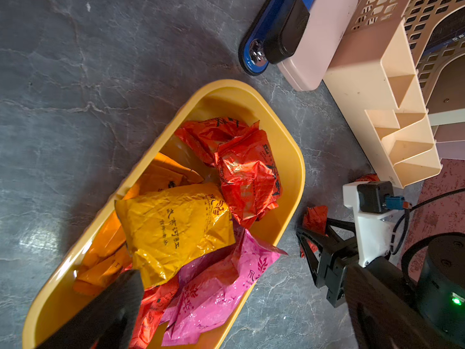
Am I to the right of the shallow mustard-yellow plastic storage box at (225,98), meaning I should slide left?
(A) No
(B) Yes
B
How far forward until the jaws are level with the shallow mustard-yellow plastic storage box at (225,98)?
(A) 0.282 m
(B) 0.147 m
B
